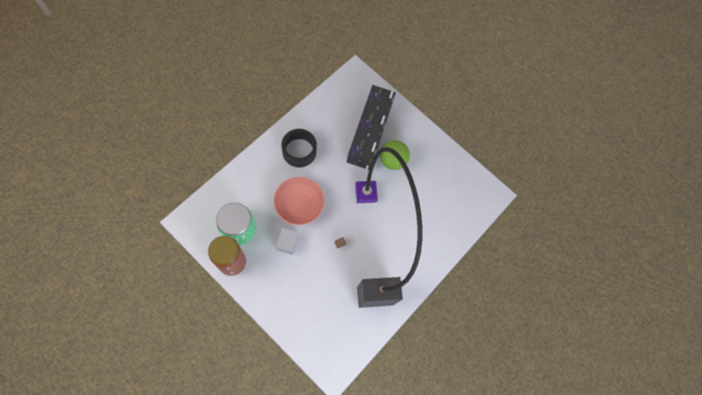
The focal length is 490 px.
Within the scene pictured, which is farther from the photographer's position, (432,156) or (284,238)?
(432,156)

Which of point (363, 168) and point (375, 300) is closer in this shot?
point (375, 300)

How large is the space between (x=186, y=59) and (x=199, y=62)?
6.3 centimetres

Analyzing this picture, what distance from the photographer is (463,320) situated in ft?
7.21

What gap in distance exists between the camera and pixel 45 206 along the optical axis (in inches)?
86.44

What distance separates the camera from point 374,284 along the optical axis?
3.765ft

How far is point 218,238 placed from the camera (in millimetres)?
1137

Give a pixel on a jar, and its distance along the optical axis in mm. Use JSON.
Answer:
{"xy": [226, 255], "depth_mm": 1126}

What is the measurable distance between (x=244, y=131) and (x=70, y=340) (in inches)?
45.85

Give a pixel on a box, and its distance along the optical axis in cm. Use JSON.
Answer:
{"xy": [370, 127], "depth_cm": 135.2}

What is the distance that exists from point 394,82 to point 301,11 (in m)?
0.64

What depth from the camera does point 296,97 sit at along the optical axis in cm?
247.3

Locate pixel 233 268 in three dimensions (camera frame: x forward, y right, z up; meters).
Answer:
(1.181, -0.280, -0.169)

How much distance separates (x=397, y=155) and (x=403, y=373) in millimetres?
1342

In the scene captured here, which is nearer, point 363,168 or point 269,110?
point 363,168

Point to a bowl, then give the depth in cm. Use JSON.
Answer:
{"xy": [298, 201], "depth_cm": 133.5}

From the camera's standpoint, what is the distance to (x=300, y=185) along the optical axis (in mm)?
1335

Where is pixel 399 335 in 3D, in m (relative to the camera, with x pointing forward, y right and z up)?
(2.153, 0.213, -0.602)

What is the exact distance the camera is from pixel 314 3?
8.727 ft

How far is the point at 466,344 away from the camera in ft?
7.11
